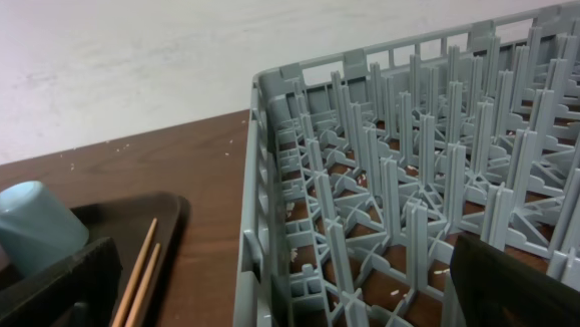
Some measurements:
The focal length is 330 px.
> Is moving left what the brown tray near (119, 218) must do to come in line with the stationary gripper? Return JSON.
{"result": false}
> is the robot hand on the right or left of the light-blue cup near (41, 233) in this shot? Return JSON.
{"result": "right"}
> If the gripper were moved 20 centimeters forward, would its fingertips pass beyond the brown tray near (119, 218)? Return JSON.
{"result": false}
